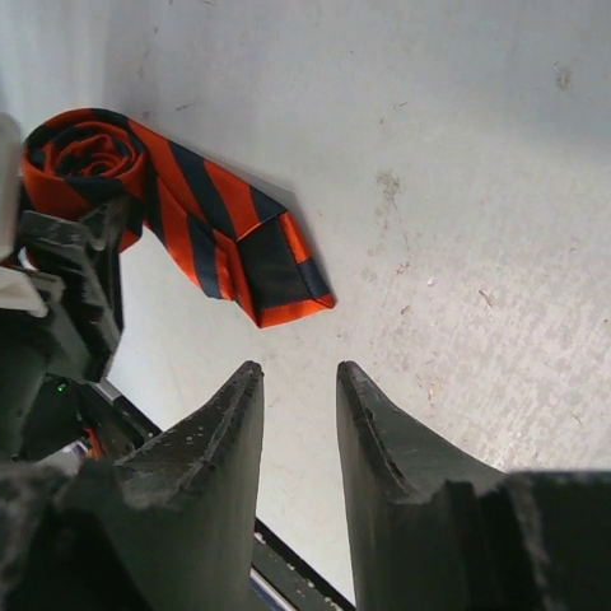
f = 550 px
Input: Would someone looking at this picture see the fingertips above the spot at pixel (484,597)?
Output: Yes.
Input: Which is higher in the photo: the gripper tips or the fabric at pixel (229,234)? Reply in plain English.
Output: In the photo, the fabric at pixel (229,234) appears higher than the gripper tips.
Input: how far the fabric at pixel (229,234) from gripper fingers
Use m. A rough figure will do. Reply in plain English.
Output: Straight-line range from the fingertips to the fabric at pixel (229,234): 0.14 m.
